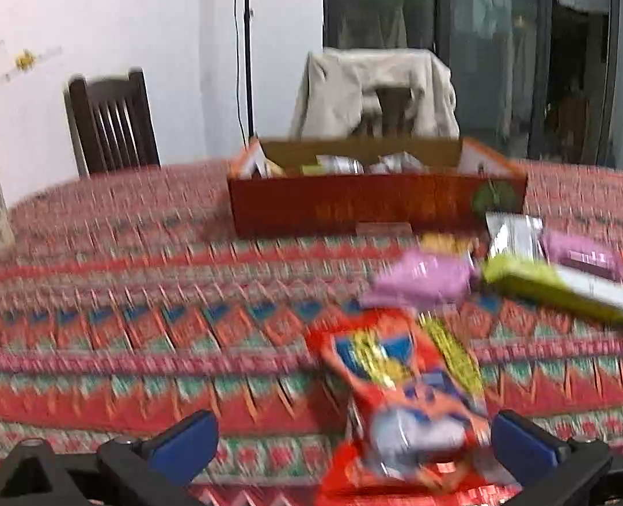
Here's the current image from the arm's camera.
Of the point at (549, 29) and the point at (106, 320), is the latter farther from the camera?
No
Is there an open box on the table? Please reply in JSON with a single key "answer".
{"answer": "yes"}
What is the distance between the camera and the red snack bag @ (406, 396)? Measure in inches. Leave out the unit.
7.9
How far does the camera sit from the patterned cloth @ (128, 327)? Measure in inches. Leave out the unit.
12.4
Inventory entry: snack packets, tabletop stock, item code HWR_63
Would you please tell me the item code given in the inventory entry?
HWR_63
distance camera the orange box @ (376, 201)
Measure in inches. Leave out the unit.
17.5
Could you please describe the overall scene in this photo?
A table covered with a patterned cloth holds an open cardboard box and several shiny packets, with one brightly coloured packet close to the gripper's two fingers. Behind the table are a dark slatted chair against a pale wall, another chair with a light cloth draped over it, and dark-framed glass panels.
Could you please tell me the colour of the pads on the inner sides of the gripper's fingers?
The pads are blue.
